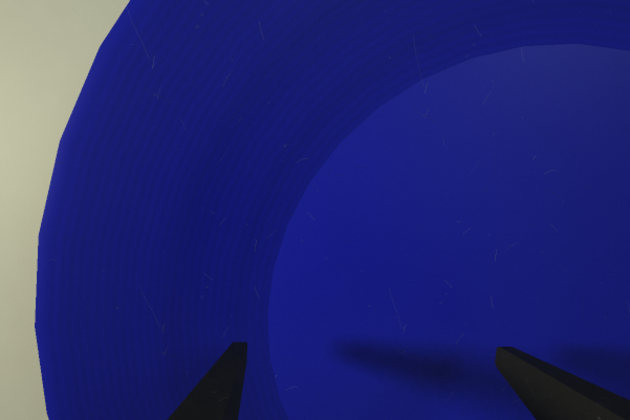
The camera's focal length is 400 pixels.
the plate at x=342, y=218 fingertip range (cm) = 3.7
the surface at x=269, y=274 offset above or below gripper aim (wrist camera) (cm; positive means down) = -1.7
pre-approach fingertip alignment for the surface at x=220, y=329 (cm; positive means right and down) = -4.1, -0.2
